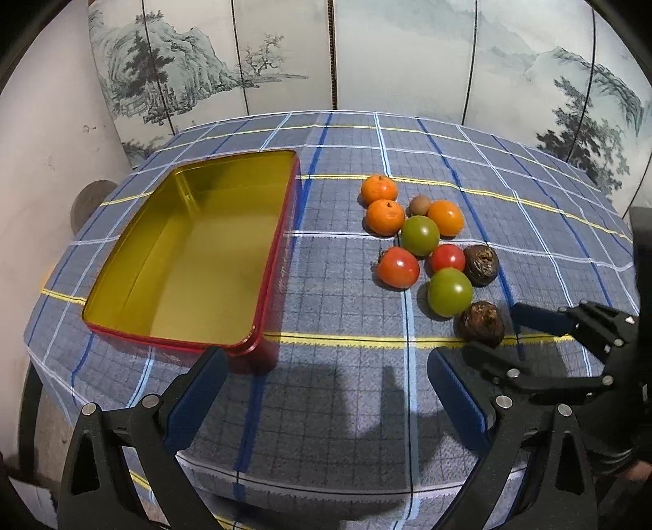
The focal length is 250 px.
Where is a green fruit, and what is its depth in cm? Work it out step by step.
Pixel: (419, 235)
Opposite edges: (403, 223), (436, 247)
Size in pixels = √((436 − 403)² + (247 − 223)²) = 41 px
True size ≈ 3.5 cm
Depth = focal length × true size / size in pixels = 250 × 3.5 / 41 = 21.3 cm
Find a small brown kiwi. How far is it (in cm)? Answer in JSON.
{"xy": [419, 204], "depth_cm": 24.1}
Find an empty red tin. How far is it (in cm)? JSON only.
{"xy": [194, 252], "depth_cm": 23.7}
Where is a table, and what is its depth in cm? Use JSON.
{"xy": [346, 407], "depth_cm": 14.6}
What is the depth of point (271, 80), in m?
0.80
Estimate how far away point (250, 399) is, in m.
0.15
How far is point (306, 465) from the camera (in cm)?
12.0
